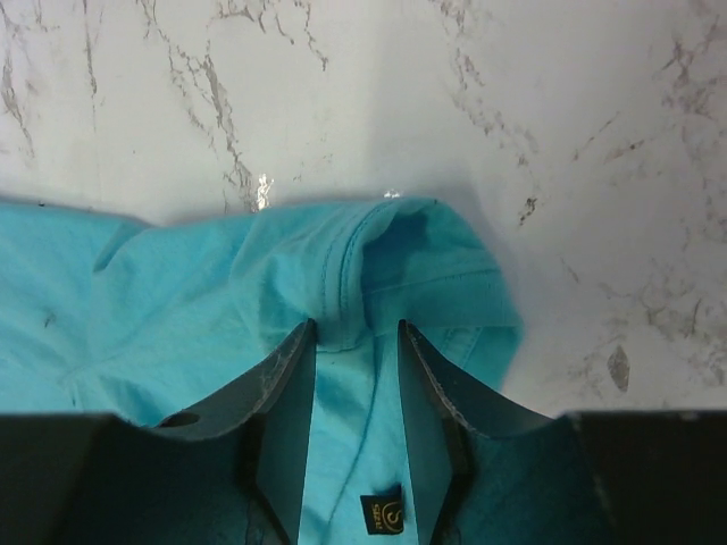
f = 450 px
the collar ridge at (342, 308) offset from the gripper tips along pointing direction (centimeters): 0.7
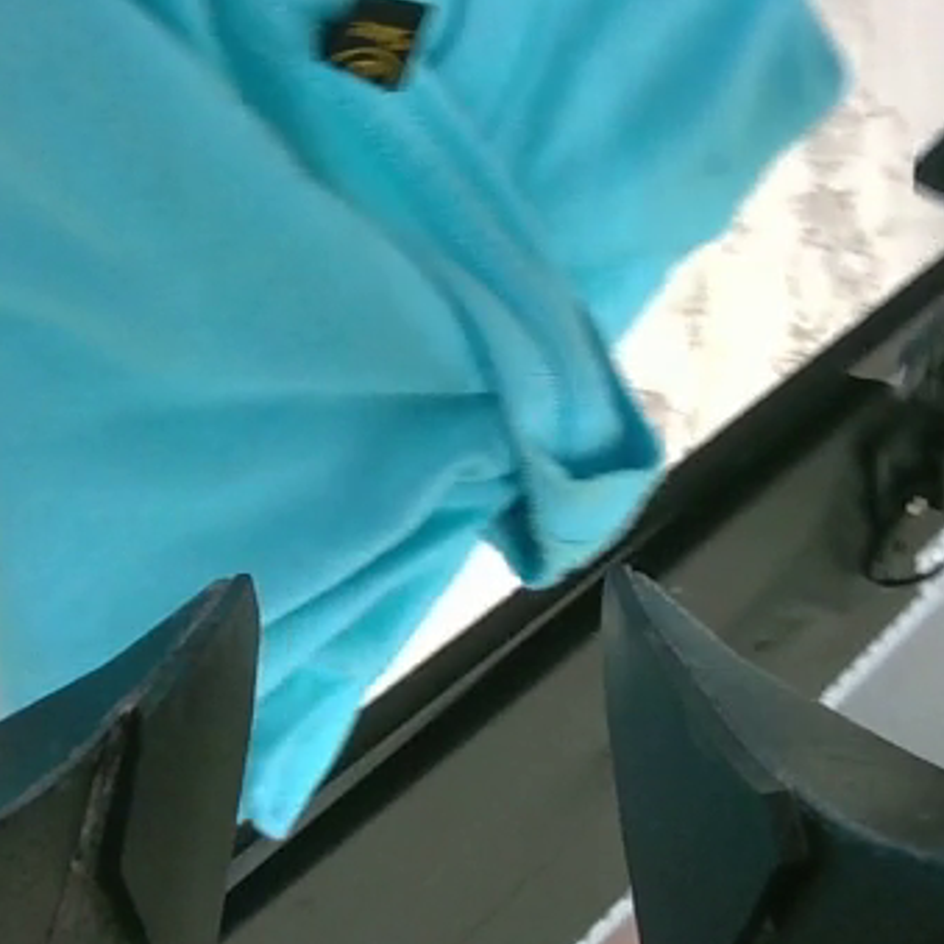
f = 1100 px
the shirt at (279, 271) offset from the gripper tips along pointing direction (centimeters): 6.0
